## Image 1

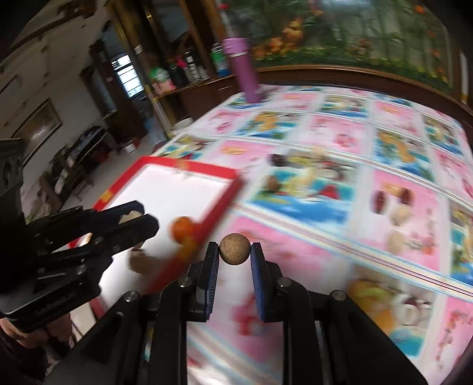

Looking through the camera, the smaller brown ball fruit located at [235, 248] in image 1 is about 11.4 cm away.
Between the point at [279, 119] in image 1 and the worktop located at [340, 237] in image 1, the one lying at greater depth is the point at [279, 119] in image 1.
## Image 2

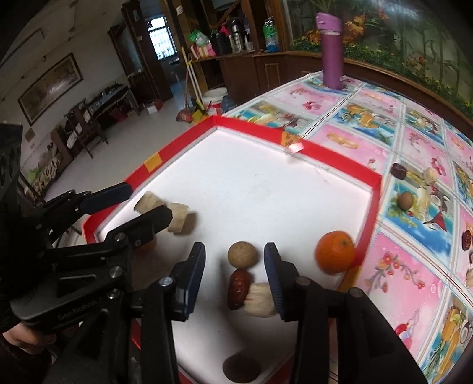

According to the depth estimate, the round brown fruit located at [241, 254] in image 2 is 13.5 cm from the camera.
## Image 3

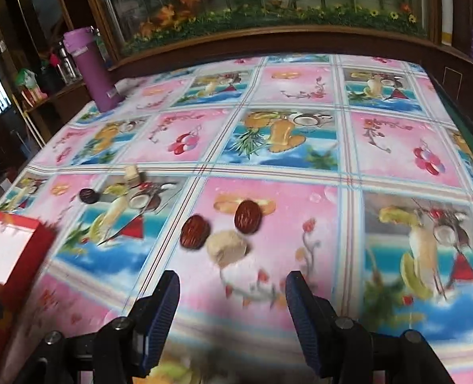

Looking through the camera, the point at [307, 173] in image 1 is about 24.2 cm away.
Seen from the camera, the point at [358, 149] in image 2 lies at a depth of 21.6 cm.
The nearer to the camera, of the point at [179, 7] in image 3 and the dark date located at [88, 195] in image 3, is the dark date located at [88, 195] in image 3.
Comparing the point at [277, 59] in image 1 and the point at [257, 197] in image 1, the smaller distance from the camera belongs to the point at [257, 197] in image 1.
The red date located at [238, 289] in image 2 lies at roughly 12.2 cm from the camera.
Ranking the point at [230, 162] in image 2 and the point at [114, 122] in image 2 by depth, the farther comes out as the point at [114, 122] in image 2.
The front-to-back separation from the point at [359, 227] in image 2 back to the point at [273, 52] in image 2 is 87.0 cm.
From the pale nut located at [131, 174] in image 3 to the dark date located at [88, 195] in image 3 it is 6.4 cm.
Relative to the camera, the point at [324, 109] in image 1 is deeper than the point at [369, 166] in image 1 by 15.1 cm.
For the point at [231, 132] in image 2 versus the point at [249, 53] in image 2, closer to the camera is the point at [231, 132] in image 2.
